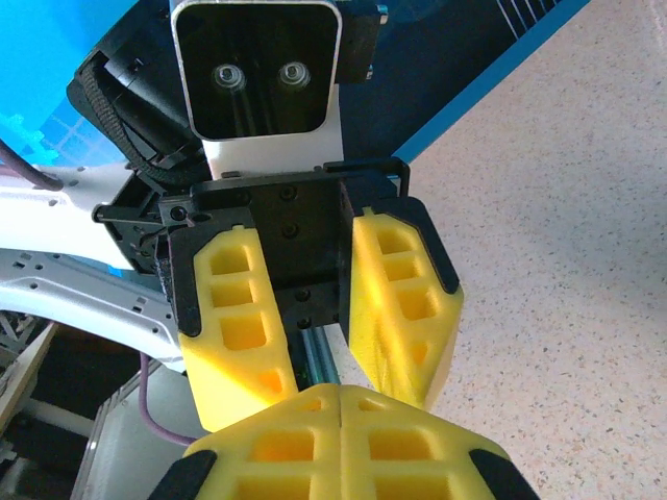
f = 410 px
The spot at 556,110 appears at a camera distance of 489 millimetres.
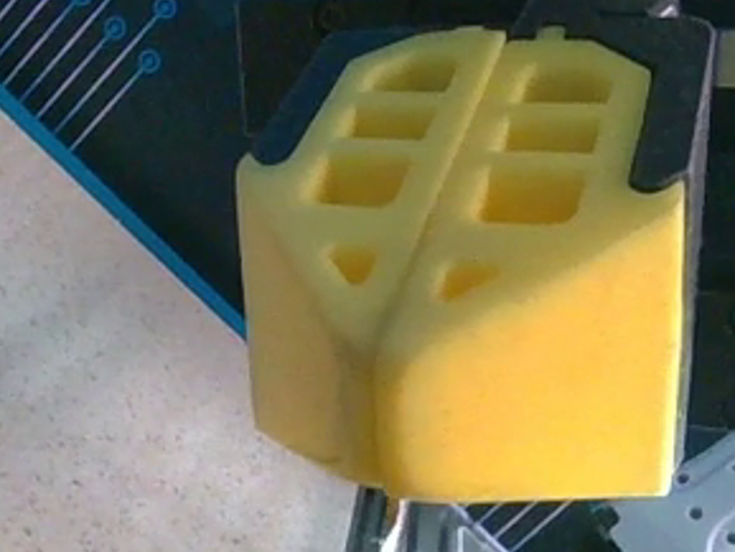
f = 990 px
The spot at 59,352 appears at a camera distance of 530 millimetres.
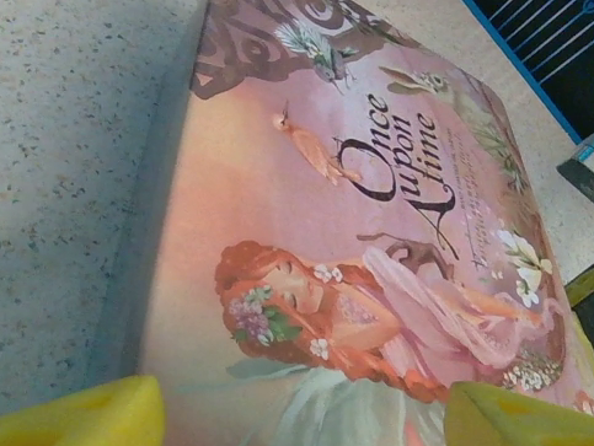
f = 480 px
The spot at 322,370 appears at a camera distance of 125 millimetres.
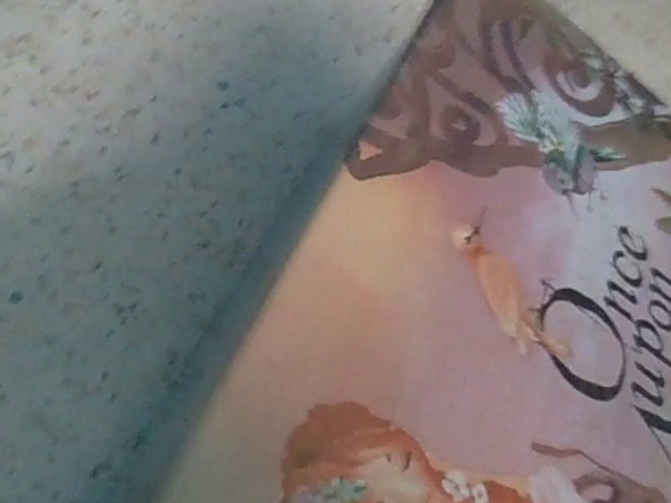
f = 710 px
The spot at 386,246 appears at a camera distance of 163 millimetres.
